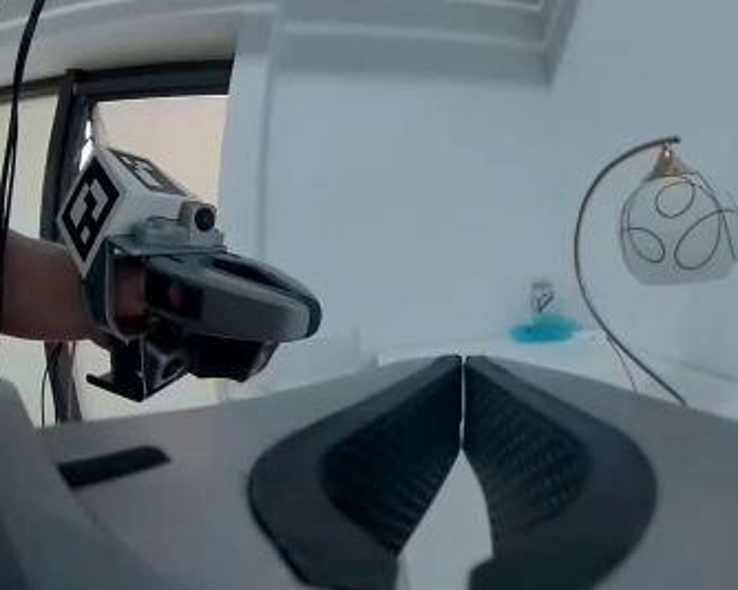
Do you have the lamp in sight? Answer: Yes.
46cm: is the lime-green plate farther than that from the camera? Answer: I can't tell, because I don't see any lime-green plate.
